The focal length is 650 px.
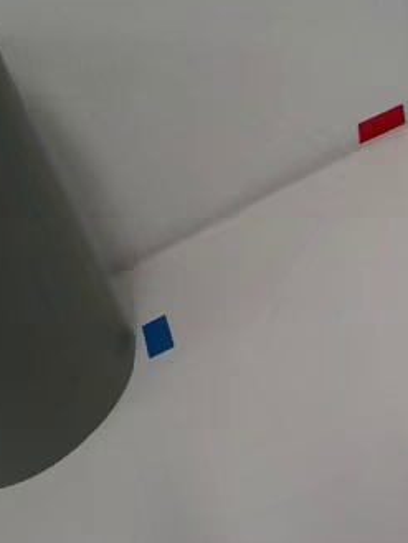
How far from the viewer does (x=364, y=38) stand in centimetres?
49.5

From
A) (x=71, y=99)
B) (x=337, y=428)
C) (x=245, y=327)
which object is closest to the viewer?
(x=337, y=428)

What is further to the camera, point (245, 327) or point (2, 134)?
point (245, 327)

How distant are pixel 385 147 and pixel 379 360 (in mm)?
234

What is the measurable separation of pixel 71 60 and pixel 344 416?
0.959 feet

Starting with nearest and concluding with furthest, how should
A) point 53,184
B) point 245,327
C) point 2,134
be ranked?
point 2,134 < point 53,184 < point 245,327

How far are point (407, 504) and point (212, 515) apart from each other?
94 mm

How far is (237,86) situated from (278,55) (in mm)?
40

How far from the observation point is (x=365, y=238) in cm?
44.4

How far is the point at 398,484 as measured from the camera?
0.299m

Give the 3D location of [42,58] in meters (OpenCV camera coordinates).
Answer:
(-0.110, -0.146, 0.432)

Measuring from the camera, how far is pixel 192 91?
0.477m

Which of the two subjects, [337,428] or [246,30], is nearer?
[337,428]

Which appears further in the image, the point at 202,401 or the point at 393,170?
the point at 393,170

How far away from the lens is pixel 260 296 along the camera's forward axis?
0.442 metres

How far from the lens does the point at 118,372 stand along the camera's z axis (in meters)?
0.415

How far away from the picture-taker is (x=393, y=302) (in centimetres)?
38.8

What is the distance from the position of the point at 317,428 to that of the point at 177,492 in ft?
0.262

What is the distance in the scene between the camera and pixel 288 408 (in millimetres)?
357

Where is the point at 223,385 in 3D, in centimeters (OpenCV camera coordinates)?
(1.2, 6.7, 39.1)

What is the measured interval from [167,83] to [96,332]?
0.193m

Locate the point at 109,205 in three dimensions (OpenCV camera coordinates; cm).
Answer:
(-7.3, -5.2, 50.6)

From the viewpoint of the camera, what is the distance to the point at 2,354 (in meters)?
0.341
